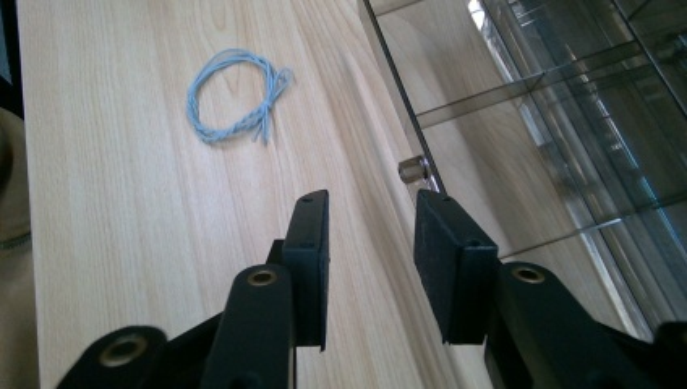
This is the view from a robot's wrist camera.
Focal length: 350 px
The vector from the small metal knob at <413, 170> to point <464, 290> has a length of 8.6 cm.
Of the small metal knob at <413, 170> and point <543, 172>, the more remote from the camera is point <543, 172>.
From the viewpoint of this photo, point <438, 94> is 21.4 cm away.
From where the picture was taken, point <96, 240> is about 19.0 cm away.
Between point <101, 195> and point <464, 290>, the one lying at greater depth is point <101, 195>.
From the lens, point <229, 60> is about 21.8 cm away.
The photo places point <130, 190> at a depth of 19.7 cm.
